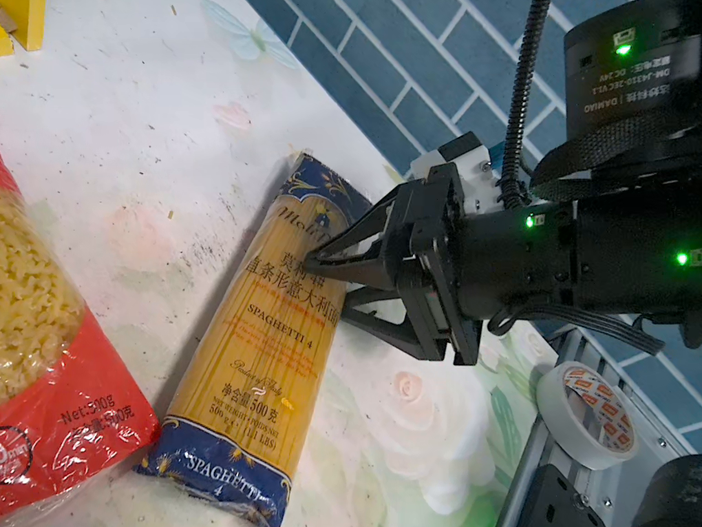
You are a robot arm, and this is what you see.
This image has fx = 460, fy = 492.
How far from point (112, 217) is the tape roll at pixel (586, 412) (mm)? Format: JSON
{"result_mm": 432}
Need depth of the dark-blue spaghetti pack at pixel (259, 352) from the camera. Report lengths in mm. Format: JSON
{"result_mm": 255}
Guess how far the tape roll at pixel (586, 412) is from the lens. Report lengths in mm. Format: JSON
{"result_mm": 450}
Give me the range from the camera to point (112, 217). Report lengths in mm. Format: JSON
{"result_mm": 286}
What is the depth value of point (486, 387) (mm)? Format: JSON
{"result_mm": 424}
